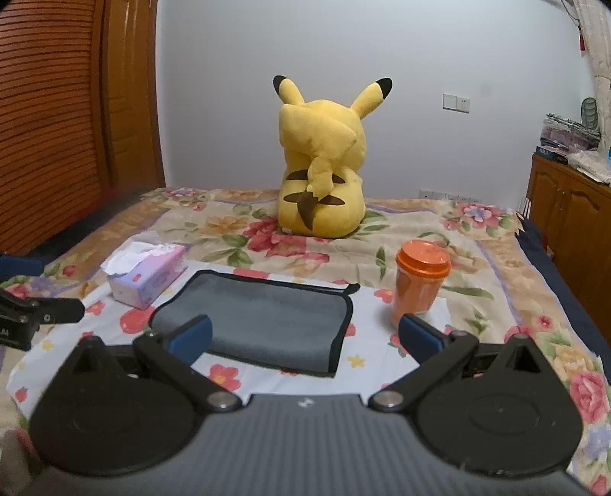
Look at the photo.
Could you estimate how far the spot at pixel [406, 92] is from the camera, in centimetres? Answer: 136.8 cm
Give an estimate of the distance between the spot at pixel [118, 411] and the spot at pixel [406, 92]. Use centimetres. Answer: 173.7 cm
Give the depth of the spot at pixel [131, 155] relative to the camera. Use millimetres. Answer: 1520 mm
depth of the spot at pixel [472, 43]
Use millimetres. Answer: 1102 mm
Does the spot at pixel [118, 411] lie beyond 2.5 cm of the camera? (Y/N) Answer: Y
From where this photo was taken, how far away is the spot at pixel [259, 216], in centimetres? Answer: 88.0 cm
